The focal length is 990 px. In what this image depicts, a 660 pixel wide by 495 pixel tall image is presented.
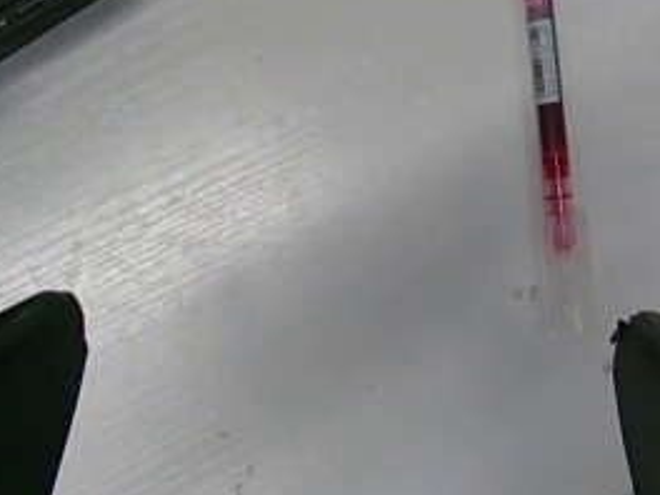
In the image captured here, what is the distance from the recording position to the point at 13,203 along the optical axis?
34.7 centimetres

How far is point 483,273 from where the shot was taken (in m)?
0.35

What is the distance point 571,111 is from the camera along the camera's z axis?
0.35 metres

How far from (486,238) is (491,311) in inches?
1.03

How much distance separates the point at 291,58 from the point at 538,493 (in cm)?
18.0

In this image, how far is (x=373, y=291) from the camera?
1.152ft

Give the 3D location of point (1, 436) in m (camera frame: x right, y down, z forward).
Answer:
(-0.040, 0.023, 0.124)

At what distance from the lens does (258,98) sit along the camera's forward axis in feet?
1.14

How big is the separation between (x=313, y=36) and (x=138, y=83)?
64 mm

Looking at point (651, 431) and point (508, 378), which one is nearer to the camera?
point (651, 431)

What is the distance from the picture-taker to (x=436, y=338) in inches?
13.86

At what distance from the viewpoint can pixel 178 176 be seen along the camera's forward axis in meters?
0.35

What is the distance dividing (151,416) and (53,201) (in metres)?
0.08

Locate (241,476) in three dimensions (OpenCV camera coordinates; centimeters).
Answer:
(-3.1, 8.0, 35.1)

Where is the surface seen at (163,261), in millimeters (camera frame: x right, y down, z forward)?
(-58, 5, 349)

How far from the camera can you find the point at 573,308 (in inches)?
13.90

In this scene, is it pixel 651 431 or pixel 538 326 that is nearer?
pixel 651 431

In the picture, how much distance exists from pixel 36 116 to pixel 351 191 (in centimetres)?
11.3

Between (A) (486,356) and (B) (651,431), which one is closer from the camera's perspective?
(B) (651,431)

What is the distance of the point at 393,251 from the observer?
1.151 feet

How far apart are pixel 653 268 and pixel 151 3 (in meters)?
0.20
